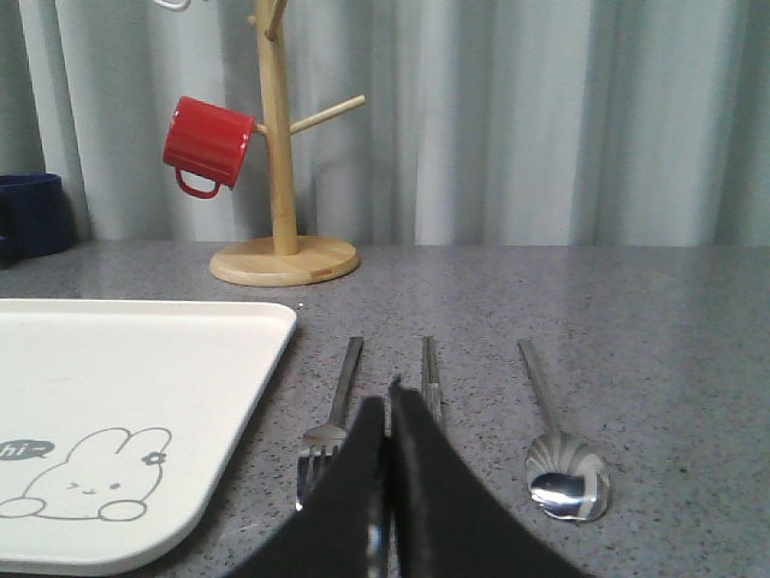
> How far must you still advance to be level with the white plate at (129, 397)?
0.208 m
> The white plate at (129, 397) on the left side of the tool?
yes
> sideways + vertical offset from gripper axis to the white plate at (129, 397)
left 0.155 m, down 0.122 m
